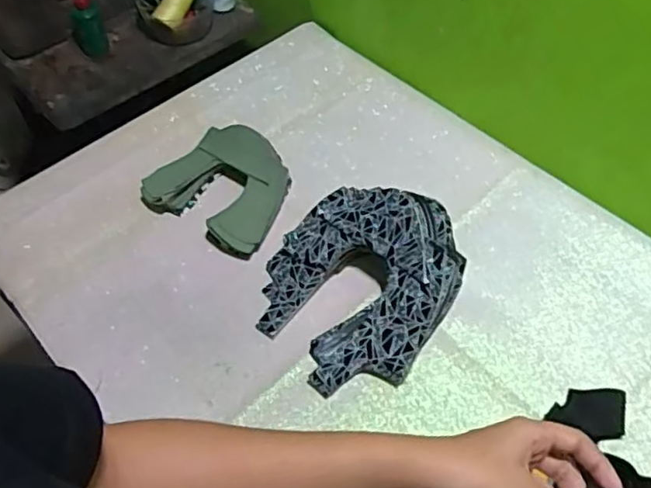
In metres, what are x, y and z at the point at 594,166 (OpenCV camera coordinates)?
(0.330, -0.096, 0.761)

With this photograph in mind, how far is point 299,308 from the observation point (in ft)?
2.176

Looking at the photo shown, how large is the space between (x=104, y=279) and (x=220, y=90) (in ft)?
1.103

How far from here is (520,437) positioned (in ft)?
1.320

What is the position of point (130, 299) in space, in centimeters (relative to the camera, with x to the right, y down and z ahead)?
(-22.1, 6.3, 68.2)

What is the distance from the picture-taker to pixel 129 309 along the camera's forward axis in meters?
0.676

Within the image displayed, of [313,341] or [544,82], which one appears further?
[544,82]

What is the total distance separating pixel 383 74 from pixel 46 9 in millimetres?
546

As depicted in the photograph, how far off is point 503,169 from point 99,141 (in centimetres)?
53.7

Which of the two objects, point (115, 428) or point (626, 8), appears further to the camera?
point (626, 8)

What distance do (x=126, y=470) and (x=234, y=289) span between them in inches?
13.14

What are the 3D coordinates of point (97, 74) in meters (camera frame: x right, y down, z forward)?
(-0.350, -0.259, 0.905)

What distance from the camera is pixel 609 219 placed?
76.0cm

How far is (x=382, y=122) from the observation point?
84.7 centimetres

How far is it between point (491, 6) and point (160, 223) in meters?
0.472

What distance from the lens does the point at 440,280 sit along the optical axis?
61.3 cm

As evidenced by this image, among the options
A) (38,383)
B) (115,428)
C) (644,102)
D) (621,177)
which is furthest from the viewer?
(621,177)

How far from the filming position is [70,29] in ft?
3.030

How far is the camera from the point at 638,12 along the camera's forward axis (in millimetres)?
621

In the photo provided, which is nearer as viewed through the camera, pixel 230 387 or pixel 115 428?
pixel 115 428

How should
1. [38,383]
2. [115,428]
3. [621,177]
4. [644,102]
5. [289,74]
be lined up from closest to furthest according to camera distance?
[38,383] < [115,428] < [644,102] < [621,177] < [289,74]

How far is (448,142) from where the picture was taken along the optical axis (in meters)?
0.818

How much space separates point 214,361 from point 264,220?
17.5 centimetres
